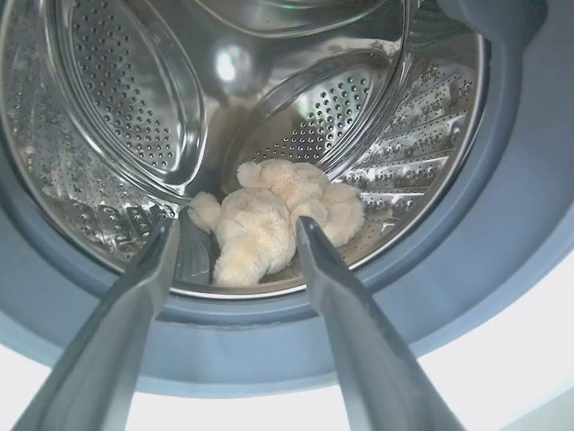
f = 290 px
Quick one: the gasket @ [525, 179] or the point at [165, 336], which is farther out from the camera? The point at [165, 336] is further away.
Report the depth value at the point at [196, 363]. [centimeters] It's roughly 21.4 centimeters from the lens.
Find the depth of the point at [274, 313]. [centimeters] 27.1 centimeters.
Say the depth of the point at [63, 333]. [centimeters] It's about 15.3 centimeters away.
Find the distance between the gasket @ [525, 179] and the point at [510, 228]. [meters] Roughly 0.031 meters in a straight line.
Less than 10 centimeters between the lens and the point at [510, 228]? no
